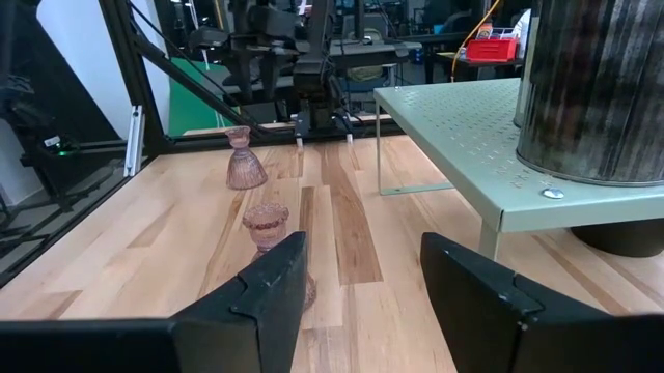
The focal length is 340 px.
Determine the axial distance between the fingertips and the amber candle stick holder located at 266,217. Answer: 161 mm
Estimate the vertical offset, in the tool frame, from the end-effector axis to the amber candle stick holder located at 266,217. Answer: down 66 mm
